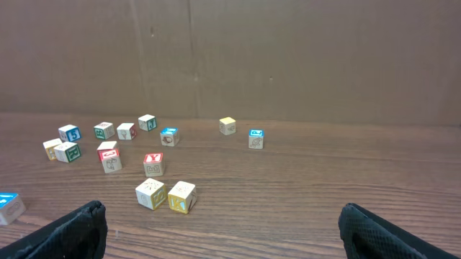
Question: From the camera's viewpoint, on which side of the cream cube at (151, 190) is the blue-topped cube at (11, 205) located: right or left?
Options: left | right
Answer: left

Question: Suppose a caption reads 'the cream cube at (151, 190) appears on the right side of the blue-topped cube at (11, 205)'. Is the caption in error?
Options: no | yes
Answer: no

